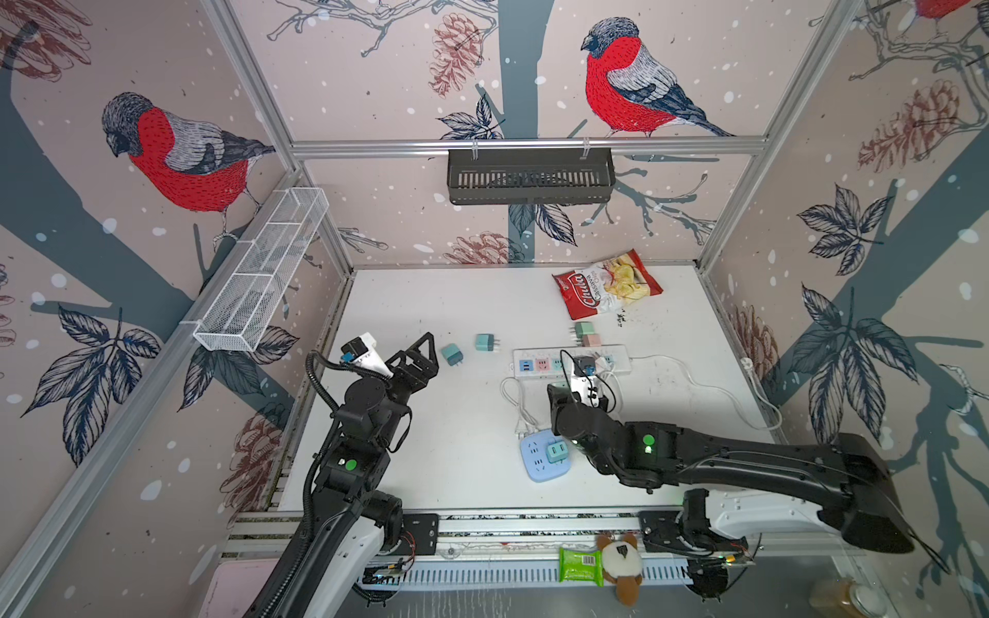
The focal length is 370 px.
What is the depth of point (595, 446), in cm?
53.7
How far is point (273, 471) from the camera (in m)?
0.878
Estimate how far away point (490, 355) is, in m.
1.022
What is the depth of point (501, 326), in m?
1.075
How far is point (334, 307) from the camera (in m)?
1.201
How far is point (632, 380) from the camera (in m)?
0.977
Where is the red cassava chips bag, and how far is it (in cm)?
(610, 284), 110.5 cm
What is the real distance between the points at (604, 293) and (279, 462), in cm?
94.7
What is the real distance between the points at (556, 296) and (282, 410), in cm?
80.4
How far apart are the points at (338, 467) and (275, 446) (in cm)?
50.2
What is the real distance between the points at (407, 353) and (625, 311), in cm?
70.1
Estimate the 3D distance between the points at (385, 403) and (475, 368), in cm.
50.4
